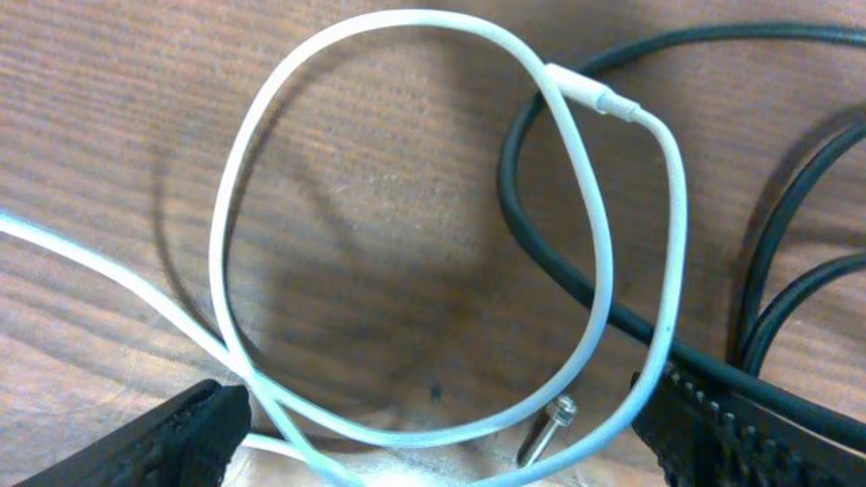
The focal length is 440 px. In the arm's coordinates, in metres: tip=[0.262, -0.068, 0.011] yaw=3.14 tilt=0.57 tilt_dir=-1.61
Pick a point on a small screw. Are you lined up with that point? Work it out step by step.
Small screw: pixel (560, 411)
Going straight down, the gripper lands at: (430, 380)
Error right in the image ≈ 0.035 m
Error up in the image ≈ -0.008 m
Image right, in the arm's axes = (cos(yaw), sin(yaw)) = (cos(3.14), sin(3.14)) = (-1.000, 0.002)
Image up, in the arm's axes = (-sin(yaw), cos(yaw)) = (-0.002, -1.000)
Move = error right · image right + error up · image up = 0.035 · (-1.000, 0.002) + (-0.008) · (-0.002, -1.000) = (-0.035, 0.008) m
Goal = tip + move = (0.262, -0.068) + (-0.035, 0.008) = (0.227, -0.060) m
Distance to move = √((-0.035)² + 0.008²) = 0.036 m
Lined up (within 0.02 m)? 0.036 ≥ 0.02, so no
